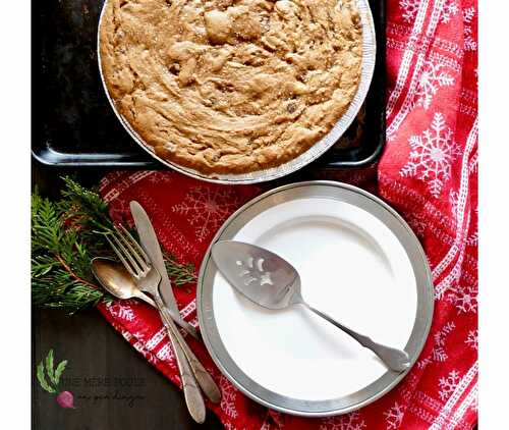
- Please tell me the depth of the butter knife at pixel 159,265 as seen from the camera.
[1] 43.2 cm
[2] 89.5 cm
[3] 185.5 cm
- 2
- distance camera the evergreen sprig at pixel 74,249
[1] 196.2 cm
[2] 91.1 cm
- 2
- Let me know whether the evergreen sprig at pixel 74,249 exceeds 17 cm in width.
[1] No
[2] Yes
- 1
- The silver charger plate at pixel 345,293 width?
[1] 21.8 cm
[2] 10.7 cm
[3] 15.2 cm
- 1
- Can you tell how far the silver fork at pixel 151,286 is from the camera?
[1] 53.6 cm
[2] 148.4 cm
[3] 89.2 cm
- 3
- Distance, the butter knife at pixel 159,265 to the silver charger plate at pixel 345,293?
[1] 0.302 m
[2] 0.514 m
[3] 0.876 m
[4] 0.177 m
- 4
